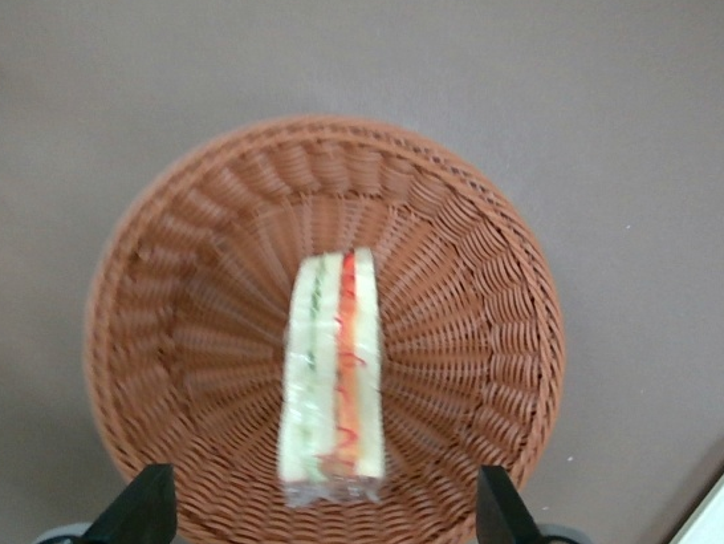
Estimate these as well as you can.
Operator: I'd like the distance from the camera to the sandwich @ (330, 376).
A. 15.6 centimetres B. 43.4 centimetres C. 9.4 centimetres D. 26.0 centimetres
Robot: D
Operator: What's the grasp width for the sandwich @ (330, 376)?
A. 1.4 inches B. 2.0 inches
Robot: B
